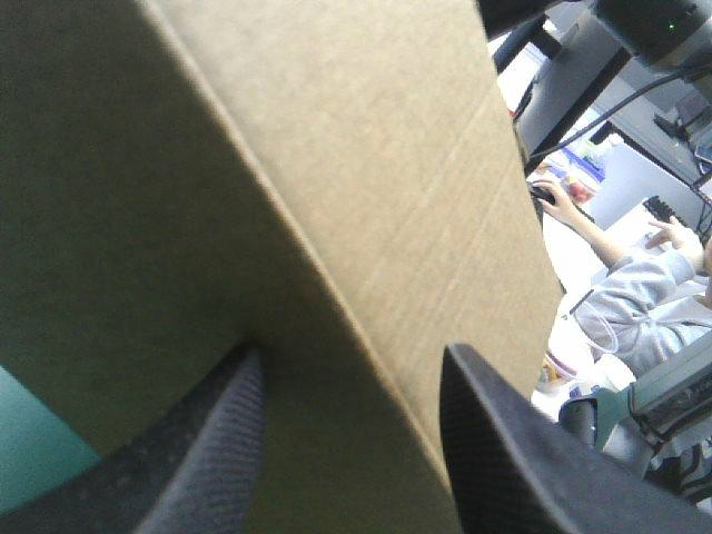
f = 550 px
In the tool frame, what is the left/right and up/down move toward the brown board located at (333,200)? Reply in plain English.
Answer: Aligning the claw with the brown board located at (333,200) in the gripper's frame takes 5 millimetres left and 39 millimetres up.
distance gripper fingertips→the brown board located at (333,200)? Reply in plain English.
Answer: Measured from the fingertips, the brown board located at (333,200) is 40 millimetres away.
